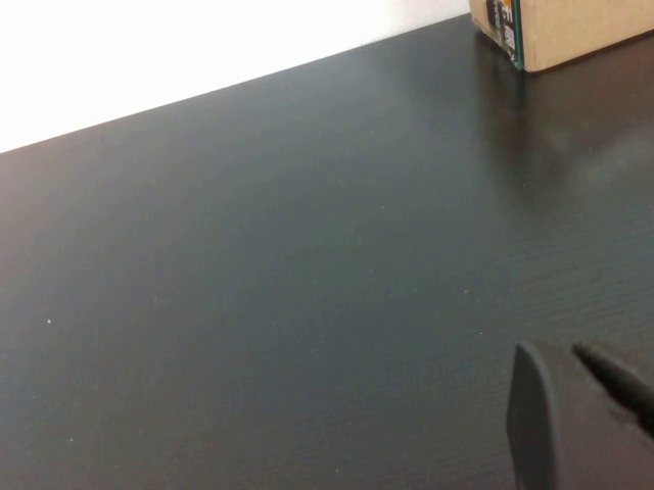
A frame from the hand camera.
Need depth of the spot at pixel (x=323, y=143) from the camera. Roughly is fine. 46 cm or so.
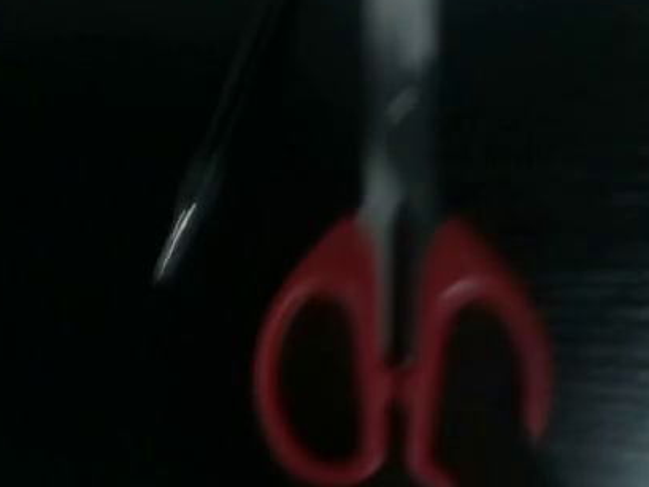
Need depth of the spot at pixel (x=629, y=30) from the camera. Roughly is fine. 21 cm or so.
